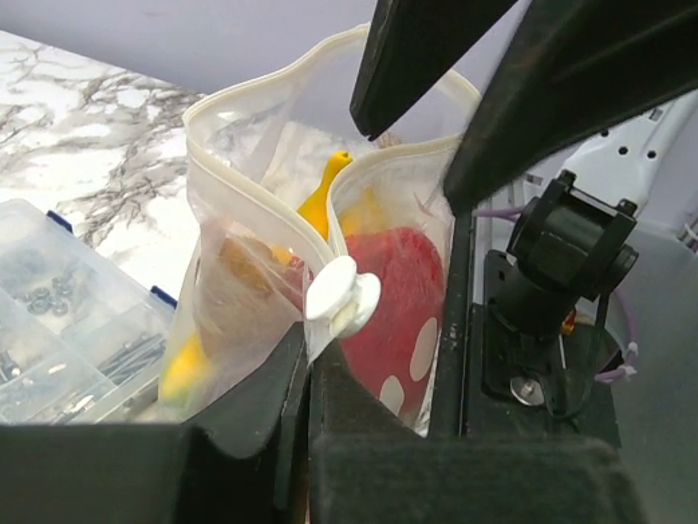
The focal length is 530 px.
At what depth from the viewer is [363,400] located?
9.2 cm

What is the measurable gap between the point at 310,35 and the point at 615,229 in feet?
1.535

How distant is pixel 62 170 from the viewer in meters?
0.519

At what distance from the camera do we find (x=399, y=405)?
0.678 ft

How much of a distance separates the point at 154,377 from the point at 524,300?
0.999ft

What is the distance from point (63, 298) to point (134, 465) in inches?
16.37

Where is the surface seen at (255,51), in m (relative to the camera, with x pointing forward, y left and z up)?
(0.704, 0.126, 0.281)

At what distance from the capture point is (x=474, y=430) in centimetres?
39.4

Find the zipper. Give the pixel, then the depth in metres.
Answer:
[336,298], 0.114 metres

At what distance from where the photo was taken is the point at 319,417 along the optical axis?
8.3cm

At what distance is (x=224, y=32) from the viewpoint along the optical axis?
0.698 m

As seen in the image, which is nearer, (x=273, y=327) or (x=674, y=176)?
(x=273, y=327)

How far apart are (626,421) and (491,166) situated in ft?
1.321

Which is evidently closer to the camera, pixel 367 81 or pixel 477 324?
pixel 367 81

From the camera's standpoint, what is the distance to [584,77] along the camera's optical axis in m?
0.105

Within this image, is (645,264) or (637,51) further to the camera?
(645,264)

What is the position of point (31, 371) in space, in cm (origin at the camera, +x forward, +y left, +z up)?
(33.5, 20.9, -7.2)

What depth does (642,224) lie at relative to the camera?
0.707 m
